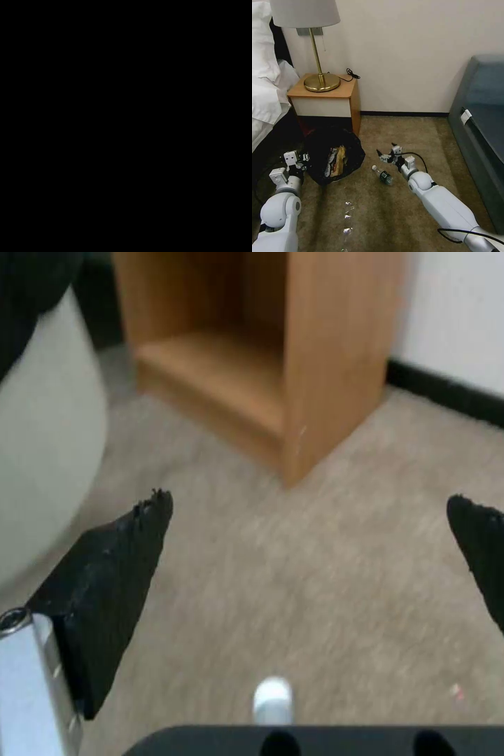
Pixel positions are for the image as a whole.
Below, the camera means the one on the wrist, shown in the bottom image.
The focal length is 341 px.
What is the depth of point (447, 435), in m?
0.609
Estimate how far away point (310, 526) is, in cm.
44.5
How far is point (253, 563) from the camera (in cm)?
39.9
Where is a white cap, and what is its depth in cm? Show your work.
Location: (272, 696)
Edges: (253, 700), (292, 700)
Size in pixels = 292 - 253 = 39 px
Real size: about 3.4 cm
Depth = focal length * real size / size in pixels = 341 * 3.4 / 39 = 29.7 cm
